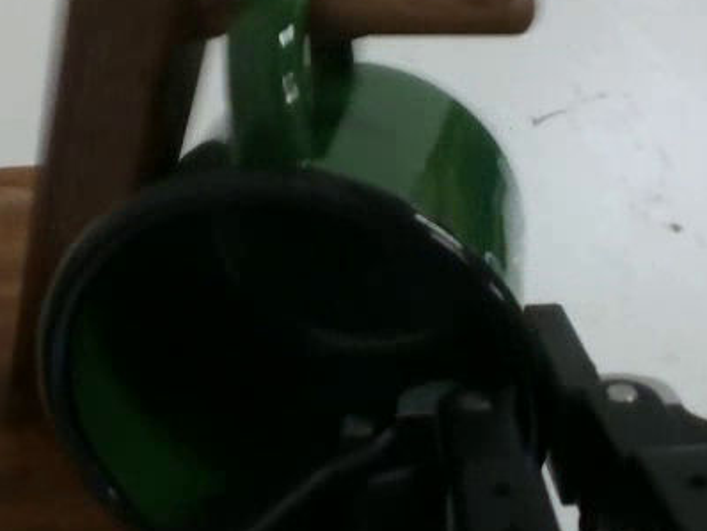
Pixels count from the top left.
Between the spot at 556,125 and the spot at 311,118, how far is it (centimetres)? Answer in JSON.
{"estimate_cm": 29.4}
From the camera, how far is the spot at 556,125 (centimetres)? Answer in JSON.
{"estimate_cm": 44.7}
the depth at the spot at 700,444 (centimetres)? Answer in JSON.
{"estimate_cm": 13.0}
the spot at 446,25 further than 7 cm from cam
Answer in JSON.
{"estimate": true}
